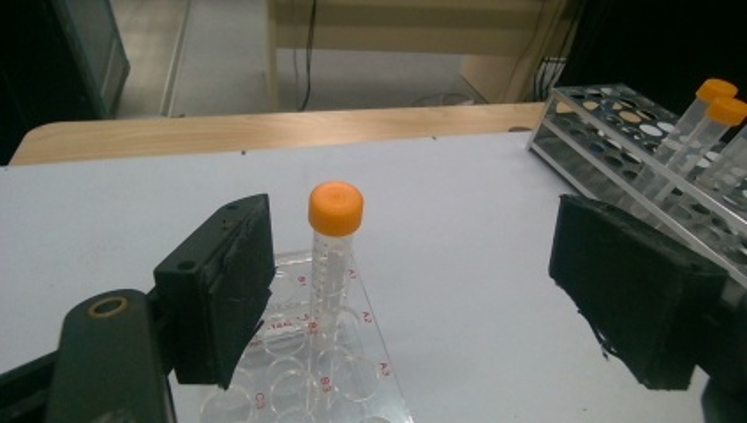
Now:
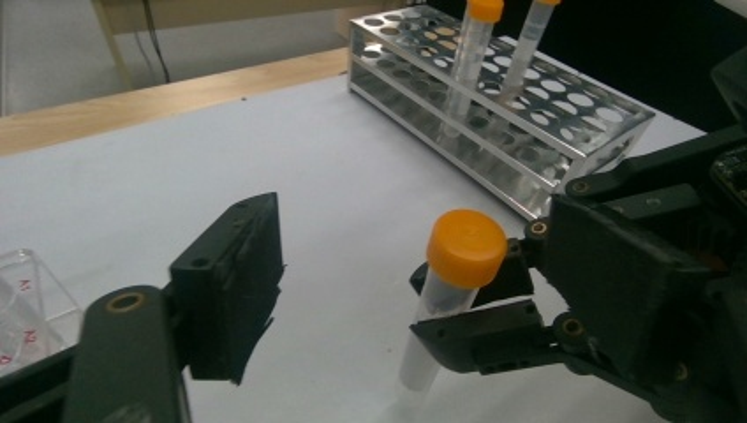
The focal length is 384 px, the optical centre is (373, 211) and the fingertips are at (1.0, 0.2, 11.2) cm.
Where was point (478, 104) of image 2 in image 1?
[683, 195]
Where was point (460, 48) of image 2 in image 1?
[672, 138]
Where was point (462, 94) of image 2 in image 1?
[670, 181]
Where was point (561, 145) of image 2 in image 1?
out of view
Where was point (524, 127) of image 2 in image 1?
[734, 225]
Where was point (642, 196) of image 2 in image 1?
out of view
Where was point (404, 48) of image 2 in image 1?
[607, 125]
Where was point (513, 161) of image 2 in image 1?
[717, 257]
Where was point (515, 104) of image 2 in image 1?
[722, 201]
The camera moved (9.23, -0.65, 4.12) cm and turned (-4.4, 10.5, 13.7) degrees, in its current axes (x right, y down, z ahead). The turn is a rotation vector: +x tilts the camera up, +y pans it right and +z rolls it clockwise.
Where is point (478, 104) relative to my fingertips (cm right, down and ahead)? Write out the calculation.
Match in image 1: (683, 195)
Lens distortion: small
With the camera's turn undone = (683, 195) rotated by (4.4, -10.5, -13.7) degrees = (570, 111)
Disparity in x = 570 − 478 = 92 px
Pixels from centre = 570 − 373 = 197 px
Depth = (focal length × move right − pixels from centre × move ahead) ÷ disparity = (384 × 9.23 − 197 × 4.12) ÷ 92 = (3544.32 − 811.64) ÷ 92 = 2732.68 ÷ 92 = 29.7 cm
Right of the camera = (x − centre x) × depth ÷ focal length = (478 − 373) × 29.7 ÷ 384 = 8.1 cm
Down from the camera = (y − centre y) × depth ÷ focal length = (104 − 211) × 29.7 ÷ 384 = -8.3 cm
Offset = (right, down, depth) − fingertips = (8.1, -8.3, 29.7) − (1.0, 0.2, 11.2) = (7.1, -8.5, 18.5) cm
Between the fingers? no
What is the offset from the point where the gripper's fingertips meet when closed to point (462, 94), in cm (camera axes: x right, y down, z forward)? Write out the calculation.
Match in image 1: (670, 181)
Lens distortion: small
With the camera's turn undone = (670, 181) rotated by (4.4, -10.5, -13.7) degrees = (558, 101)
Disparity in x = 558 − 462 = 96 px
Pixels from centre = 558 − 373 = 185 px
Depth = (focal length × move right − pixels from centre × move ahead) ÷ disparity = (384 × 9.23 − 185 × 4.12) ÷ 96 = (3544.32 − 762.2) ÷ 96 = 2782.12 ÷ 96 = 29.0 cm
Right of the camera = (x − centre x) × depth ÷ focal length = (462 − 373) × 29.0 ÷ 384 = 6.7 cm
Down from the camera = (y − centre y) × depth ÷ focal length = (94 − 211) × 29.0 ÷ 384 = -8.8 cm
Offset = (right, down, depth) − fingertips = (6.7, -8.8, 29.0) − (1.0, 0.2, 11.2) = (5.7, -9.0, 17.8) cm
Between the fingers? no
